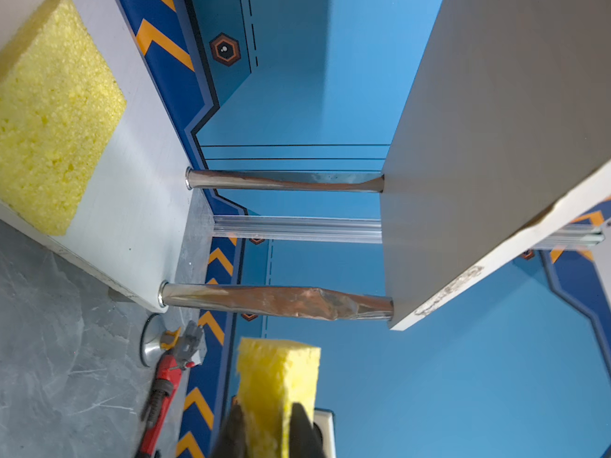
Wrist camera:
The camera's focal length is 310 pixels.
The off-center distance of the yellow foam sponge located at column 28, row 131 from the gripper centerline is 12.9 cm left.
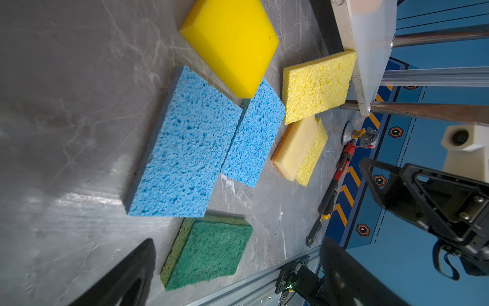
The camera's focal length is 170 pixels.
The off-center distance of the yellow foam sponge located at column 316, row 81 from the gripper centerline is 11.6 cm right.
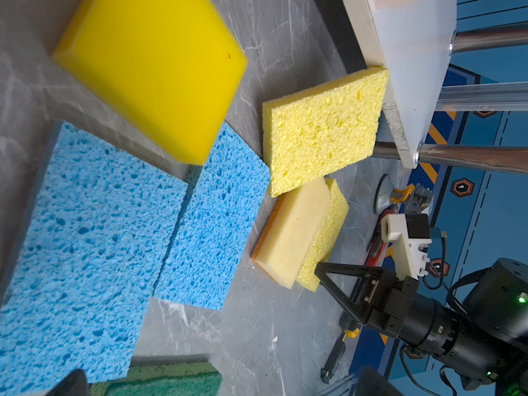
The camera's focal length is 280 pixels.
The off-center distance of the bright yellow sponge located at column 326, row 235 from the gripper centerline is 13.6 cm right.
